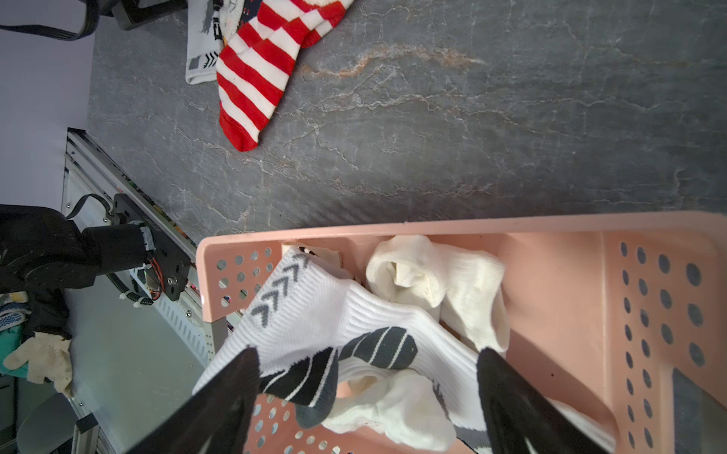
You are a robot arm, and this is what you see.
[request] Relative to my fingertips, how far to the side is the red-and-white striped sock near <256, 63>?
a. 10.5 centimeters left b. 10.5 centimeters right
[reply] a.
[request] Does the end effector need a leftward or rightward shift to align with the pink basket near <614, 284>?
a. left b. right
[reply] b.
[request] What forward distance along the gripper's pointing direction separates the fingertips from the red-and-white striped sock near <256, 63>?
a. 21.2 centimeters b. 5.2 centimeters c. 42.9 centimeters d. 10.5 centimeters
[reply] a.
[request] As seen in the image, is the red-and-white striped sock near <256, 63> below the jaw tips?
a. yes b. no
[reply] b.
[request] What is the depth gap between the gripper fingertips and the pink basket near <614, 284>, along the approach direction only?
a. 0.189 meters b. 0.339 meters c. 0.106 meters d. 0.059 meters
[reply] d.
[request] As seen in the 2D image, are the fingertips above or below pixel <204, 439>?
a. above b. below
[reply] a.
